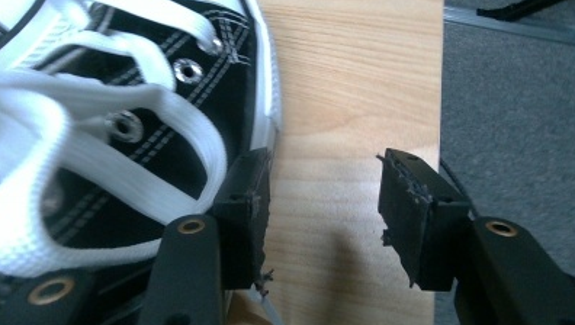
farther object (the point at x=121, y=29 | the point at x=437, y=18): point at x=437, y=18
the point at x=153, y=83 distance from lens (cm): 9.6
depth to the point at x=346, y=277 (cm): 12.3
